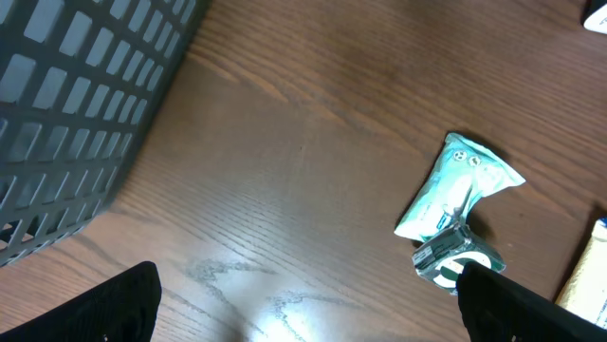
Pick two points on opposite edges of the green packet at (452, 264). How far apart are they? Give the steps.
Real size ≈ 6.5 cm
Opposite edges: (431, 281), (484, 241)
Size in the image = √((484 - 431)² + (281 - 241)²) = 66 px
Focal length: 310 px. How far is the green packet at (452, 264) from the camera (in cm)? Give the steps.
Depth = focal length · real size / size in the image = 310 · 6.5 / 66 = 30.5 cm
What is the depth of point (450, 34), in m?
0.335
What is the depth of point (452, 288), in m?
0.318
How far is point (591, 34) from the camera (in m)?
0.332
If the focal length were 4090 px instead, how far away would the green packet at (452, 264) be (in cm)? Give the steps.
Depth = focal length · real size / size in the image = 4090 · 6.5 / 66 = 402.8 cm
